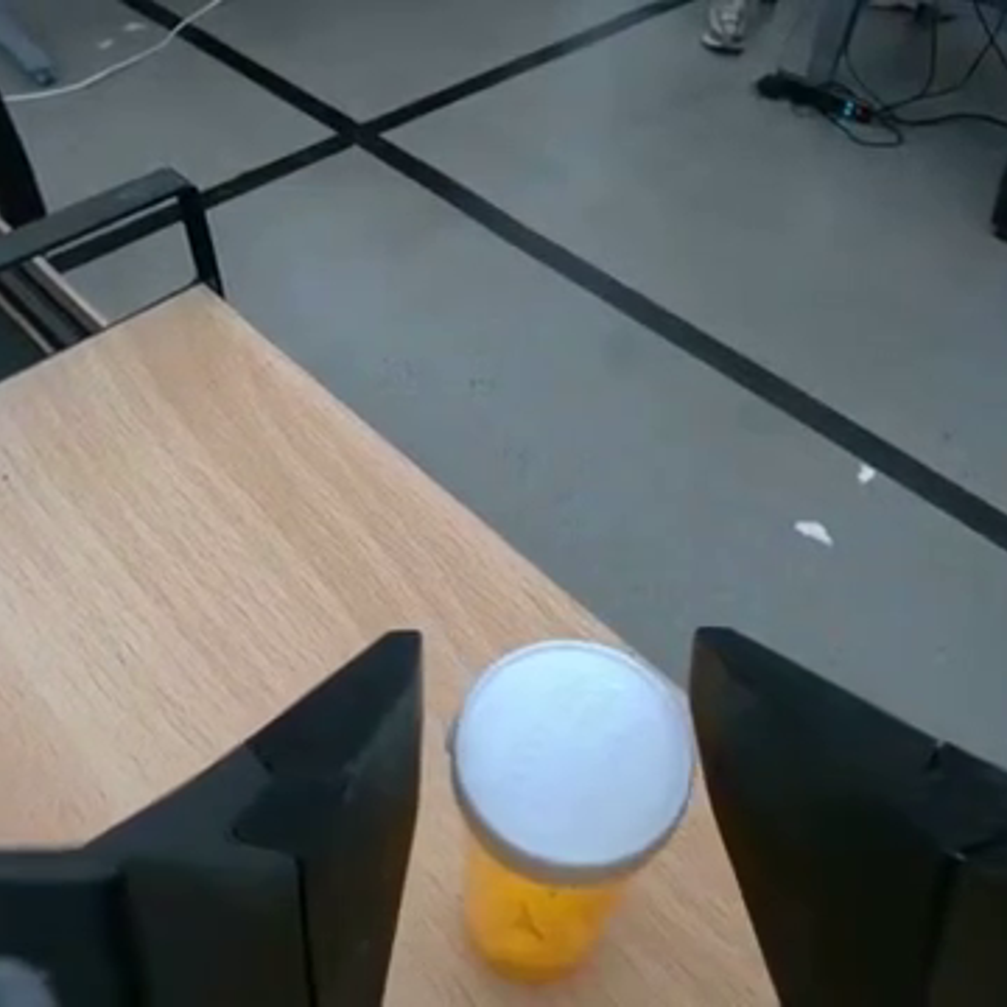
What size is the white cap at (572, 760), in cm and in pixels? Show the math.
Physical span: about 2.6 cm
Opposite edges: (572, 641), (572, 882)
Span in the image = 882 - 641 = 241 px
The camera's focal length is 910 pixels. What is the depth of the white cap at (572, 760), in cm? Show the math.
Distance from the camera = focal length * physical span / span in the image = 910 * 2.6 / 241 = 9.8 cm
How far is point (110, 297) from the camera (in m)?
1.796
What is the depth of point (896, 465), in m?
1.563
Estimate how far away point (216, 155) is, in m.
2.125
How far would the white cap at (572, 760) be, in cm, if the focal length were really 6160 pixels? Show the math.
Distance from the camera = focal length * physical span / span in the image = 6160 * 2.6 / 241 = 66.5 cm
